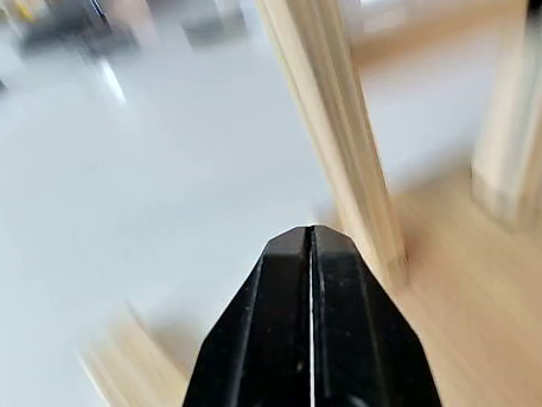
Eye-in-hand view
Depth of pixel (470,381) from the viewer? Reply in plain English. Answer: Pixel (470,381) has a depth from the camera of 159 millimetres.
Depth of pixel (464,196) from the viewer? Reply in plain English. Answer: Pixel (464,196) has a depth from the camera of 244 millimetres.
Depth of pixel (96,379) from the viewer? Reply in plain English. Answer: Pixel (96,379) has a depth from the camera of 211 millimetres.
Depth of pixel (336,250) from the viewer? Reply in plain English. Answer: Pixel (336,250) has a depth from the camera of 76 millimetres.
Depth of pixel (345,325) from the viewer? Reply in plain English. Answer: Pixel (345,325) has a depth from the camera of 59 millimetres.
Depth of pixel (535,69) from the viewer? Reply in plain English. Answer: Pixel (535,69) has a depth from the camera of 162 millimetres.
